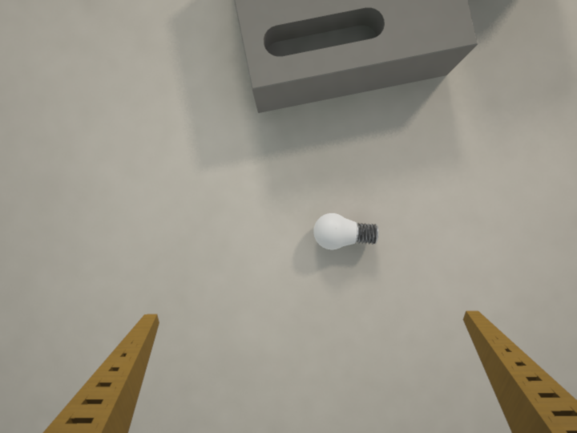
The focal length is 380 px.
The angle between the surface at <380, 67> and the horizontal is 89 deg.
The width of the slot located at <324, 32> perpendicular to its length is 0.6 inches.
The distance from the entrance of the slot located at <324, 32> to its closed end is 0.6 inches.
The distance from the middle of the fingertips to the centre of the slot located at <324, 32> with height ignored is 5.1 inches.
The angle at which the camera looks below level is 87 deg.
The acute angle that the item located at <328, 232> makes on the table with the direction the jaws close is 4 deg.
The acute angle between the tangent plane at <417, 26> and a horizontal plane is 0 deg.
